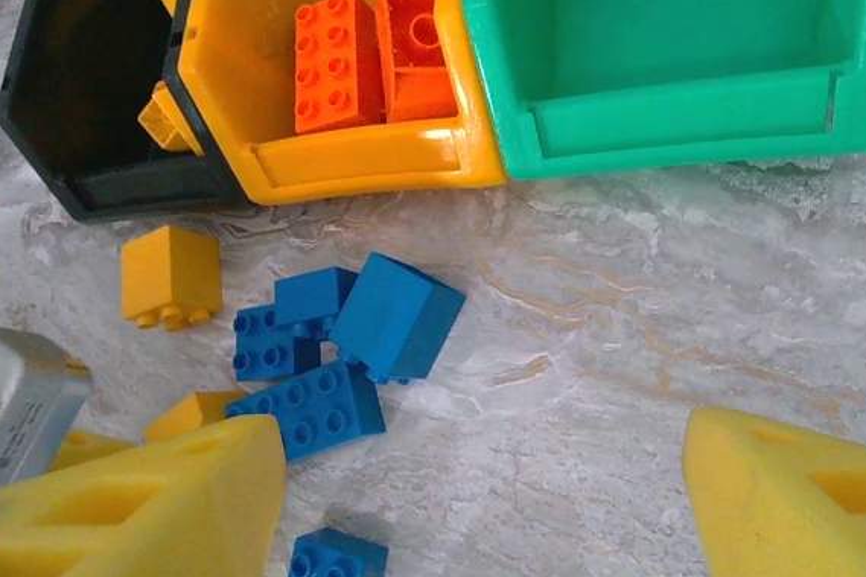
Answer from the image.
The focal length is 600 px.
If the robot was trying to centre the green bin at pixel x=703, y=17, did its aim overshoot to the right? no
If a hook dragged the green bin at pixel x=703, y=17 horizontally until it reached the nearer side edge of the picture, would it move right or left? right
